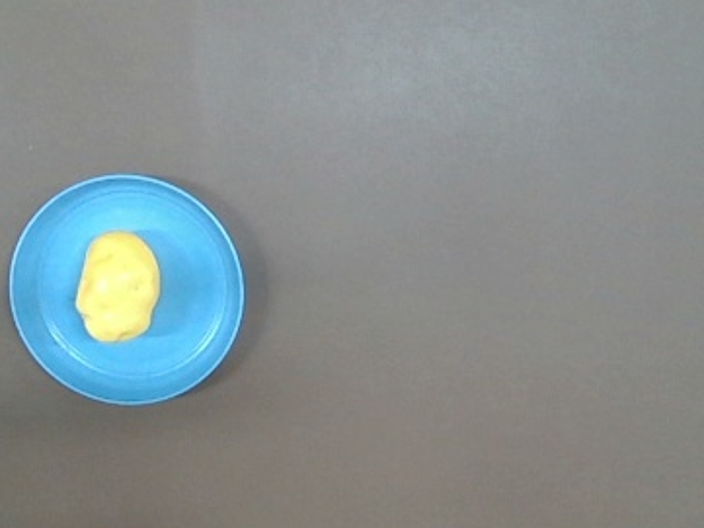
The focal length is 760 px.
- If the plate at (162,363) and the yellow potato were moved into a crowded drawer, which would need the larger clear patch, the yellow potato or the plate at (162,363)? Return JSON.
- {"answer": "the plate"}
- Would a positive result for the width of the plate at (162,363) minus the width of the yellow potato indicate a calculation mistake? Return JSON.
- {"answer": "no"}
